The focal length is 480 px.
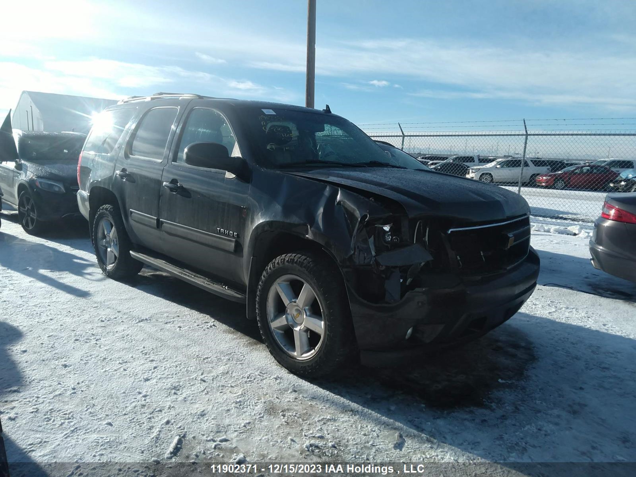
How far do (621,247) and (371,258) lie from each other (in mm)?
3267

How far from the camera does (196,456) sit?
236cm

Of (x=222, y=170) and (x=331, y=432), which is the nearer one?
(x=331, y=432)

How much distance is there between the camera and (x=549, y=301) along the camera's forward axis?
488 cm

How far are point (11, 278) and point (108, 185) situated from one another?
1.55 meters

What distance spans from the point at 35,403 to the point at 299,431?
1531 millimetres

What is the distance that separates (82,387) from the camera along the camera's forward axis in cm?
295

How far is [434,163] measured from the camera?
22.8 meters

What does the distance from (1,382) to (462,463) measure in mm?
2732

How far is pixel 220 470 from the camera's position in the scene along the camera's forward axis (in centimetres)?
227

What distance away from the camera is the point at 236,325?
4.12m

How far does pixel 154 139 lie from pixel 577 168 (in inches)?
863

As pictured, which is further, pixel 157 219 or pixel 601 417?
pixel 157 219

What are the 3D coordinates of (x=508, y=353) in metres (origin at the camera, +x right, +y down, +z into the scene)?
(1.43, 0.86, 3.63)

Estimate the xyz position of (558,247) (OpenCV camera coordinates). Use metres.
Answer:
(3.76, 0.14, 7.54)

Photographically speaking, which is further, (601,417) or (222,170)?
(222,170)

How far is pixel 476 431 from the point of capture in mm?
2625

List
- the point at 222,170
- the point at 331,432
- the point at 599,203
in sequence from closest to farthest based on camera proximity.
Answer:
the point at 331,432, the point at 222,170, the point at 599,203

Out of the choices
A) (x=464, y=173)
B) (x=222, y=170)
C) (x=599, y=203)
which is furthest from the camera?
(x=464, y=173)

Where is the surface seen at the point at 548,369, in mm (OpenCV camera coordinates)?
(1618, 920, 3385)

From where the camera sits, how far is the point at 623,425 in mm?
2711

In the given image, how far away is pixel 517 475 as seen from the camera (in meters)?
2.29

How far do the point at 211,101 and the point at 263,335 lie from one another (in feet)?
6.48
